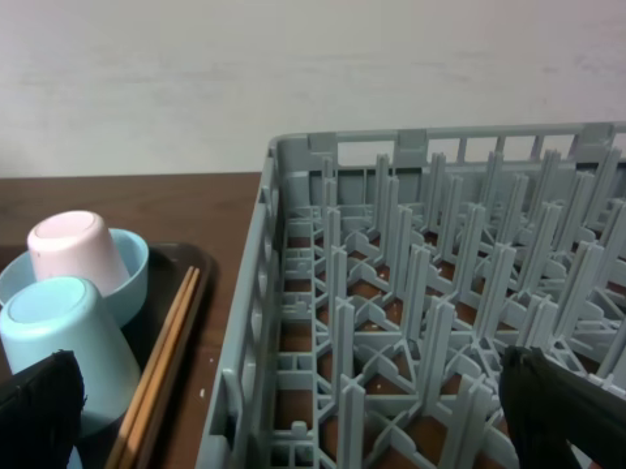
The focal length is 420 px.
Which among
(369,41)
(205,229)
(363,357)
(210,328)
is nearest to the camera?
(363,357)

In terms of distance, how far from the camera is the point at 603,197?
0.438m

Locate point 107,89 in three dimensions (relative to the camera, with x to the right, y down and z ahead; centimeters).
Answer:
(-28.1, -19.9, 55.6)

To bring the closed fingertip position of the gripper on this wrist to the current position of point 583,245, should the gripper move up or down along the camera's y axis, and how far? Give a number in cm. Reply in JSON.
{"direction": "up", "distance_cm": 2.7}

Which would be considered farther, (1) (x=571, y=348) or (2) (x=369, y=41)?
(2) (x=369, y=41)

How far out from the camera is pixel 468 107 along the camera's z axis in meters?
0.563

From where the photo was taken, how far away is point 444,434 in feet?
0.855

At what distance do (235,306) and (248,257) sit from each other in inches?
1.79

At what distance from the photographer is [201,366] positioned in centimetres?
31.0

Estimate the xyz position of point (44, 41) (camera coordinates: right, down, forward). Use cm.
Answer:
(-35.3, -25.5, 52.6)

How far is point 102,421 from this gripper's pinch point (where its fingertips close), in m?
0.037

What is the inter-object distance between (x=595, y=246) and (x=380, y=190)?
206 mm

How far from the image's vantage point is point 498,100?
0.559 meters

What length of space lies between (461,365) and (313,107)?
0.391 meters

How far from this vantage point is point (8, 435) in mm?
64

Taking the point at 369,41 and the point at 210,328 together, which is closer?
the point at 210,328

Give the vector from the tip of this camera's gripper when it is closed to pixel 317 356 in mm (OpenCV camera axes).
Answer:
(10, 52, 206)

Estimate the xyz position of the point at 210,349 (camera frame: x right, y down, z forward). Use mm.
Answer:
(-80, 90, 324)

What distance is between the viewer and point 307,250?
41.5 centimetres

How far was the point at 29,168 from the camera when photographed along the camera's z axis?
617 mm

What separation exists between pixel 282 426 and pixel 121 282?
0.573 ft

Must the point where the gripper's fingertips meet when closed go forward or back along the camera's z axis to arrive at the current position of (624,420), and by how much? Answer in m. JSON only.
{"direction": "back", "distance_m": 0.027}

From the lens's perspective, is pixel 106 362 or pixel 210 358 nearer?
pixel 106 362

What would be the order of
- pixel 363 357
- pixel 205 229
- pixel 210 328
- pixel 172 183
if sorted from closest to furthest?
pixel 363 357, pixel 210 328, pixel 205 229, pixel 172 183

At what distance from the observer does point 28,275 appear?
1.107 ft

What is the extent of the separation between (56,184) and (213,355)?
442 mm

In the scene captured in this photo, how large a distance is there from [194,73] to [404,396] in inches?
18.48
